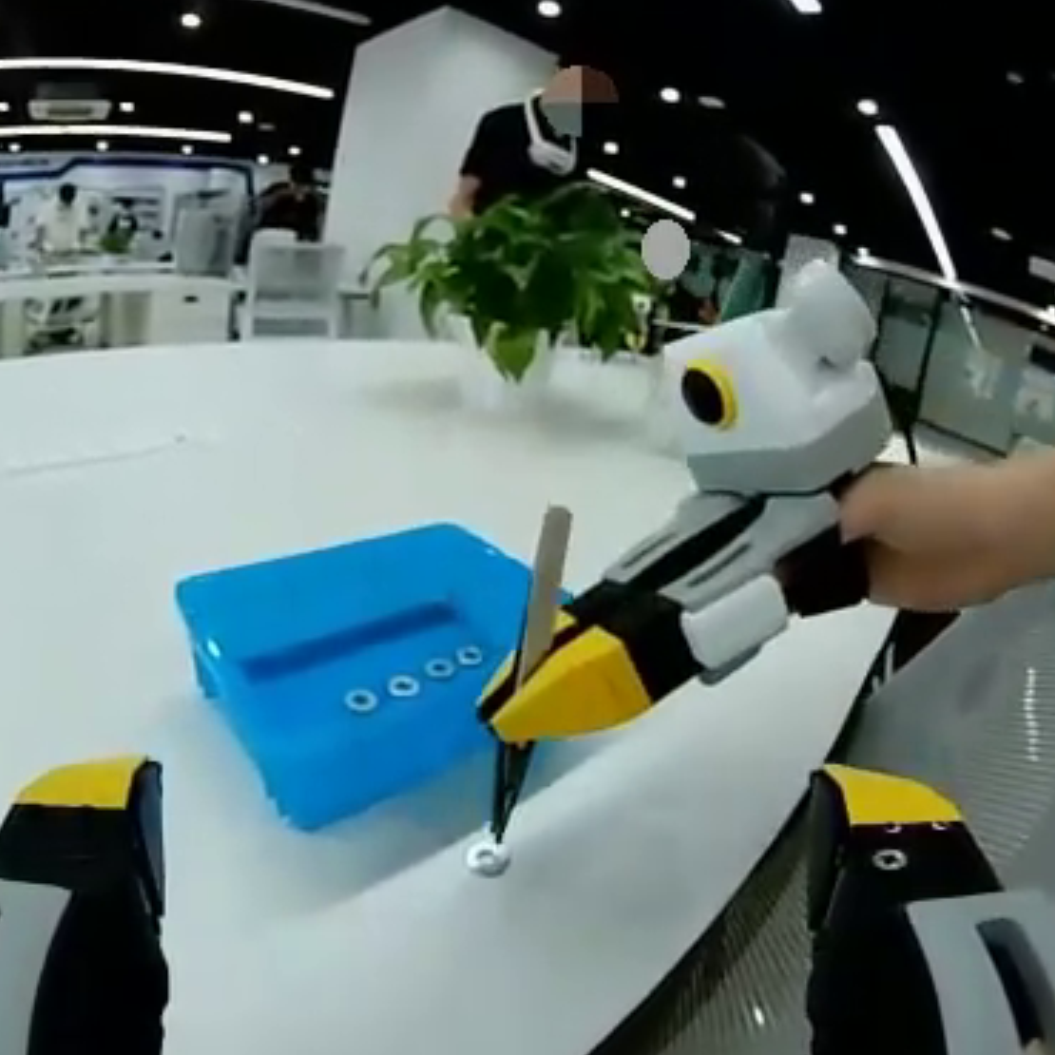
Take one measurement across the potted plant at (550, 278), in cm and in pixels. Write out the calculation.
True size ≈ 31.6 cm
Opposite edges: (421, 311), (640, 257)
Apparent size = √((640 − 421)² + (311 − 257)²) = 226 px
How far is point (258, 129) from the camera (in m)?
4.45
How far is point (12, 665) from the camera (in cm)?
22.3
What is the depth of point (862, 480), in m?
0.18
